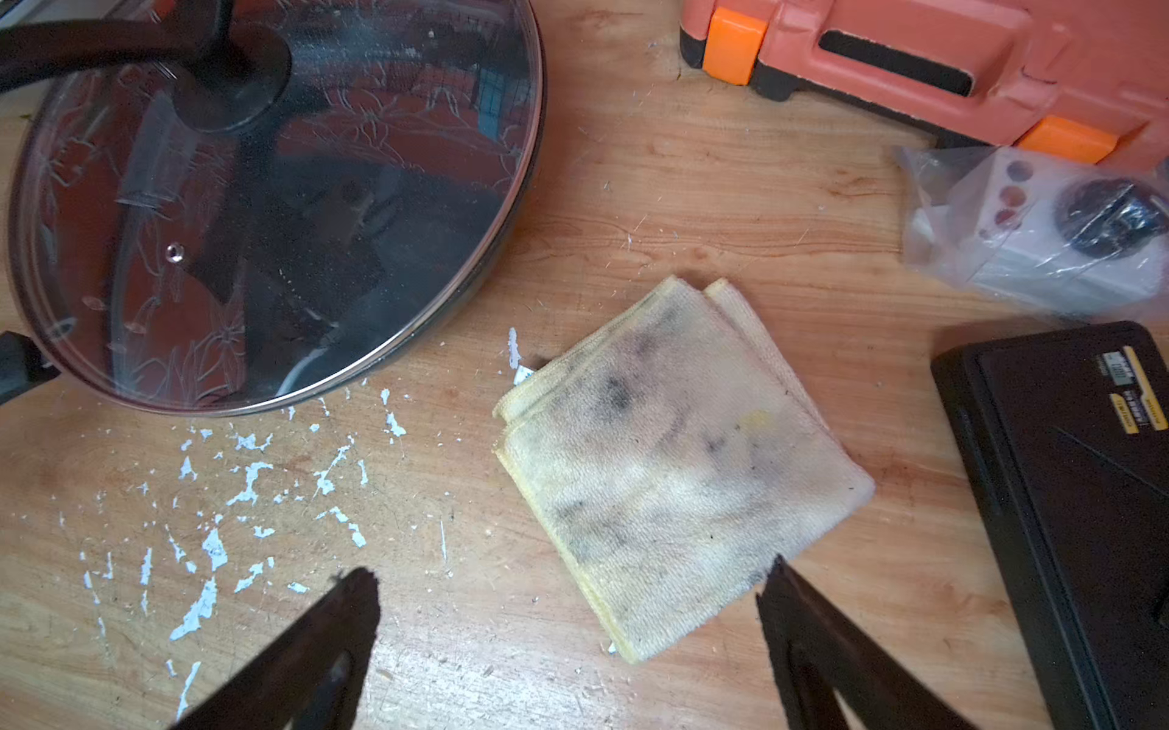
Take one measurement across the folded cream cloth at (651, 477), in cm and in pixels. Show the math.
Actual size ≈ 16.5 cm
Edges: (553, 543), (799, 380)
Apparent size = sqrt((799 - 553)^2 + (543 - 380)^2) = 295 px
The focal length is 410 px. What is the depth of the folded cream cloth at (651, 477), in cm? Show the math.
Distance from the camera = focal length * actual size / apparent size = 410 * 16.5 / 295 = 22.9 cm
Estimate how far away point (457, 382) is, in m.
0.270
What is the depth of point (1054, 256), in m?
0.209
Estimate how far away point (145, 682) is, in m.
0.248
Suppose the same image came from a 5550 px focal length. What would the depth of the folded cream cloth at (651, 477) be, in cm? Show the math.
Distance from the camera = focal length * actual size / apparent size = 5550 * 16.5 / 295 = 310.4 cm
